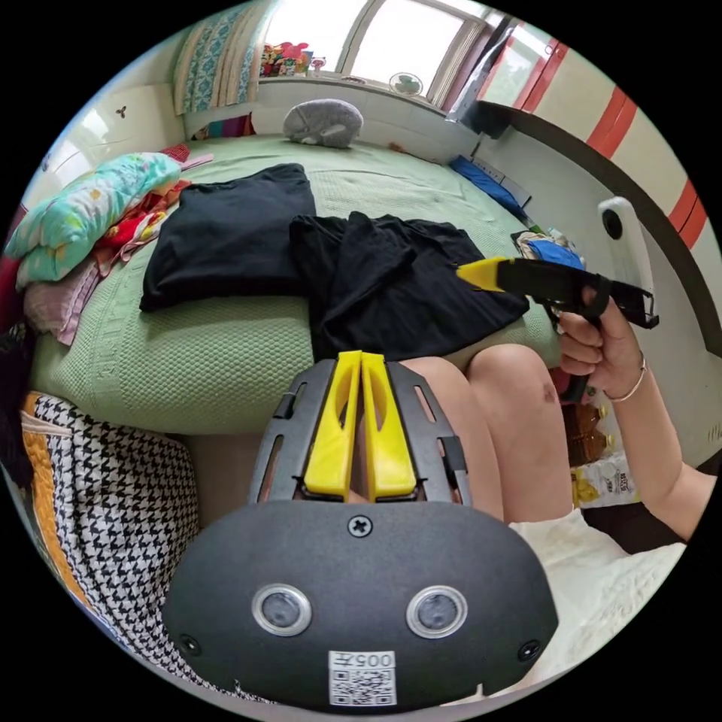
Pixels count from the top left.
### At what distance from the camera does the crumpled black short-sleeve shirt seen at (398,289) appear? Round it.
35 cm.

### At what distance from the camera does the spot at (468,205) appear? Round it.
72 cm.

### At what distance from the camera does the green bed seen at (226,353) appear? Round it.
25 cm.

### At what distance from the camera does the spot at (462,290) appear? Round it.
40 cm.

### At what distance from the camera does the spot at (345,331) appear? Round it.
31 cm.

